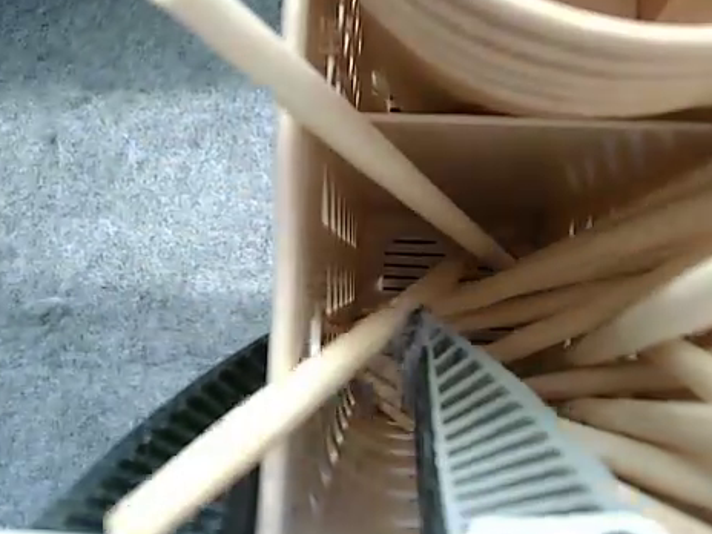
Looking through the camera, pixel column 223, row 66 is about 15.7 cm away.
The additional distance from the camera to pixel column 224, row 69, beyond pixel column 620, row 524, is 7.6 cm.
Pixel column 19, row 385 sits 17.7 cm from the camera.
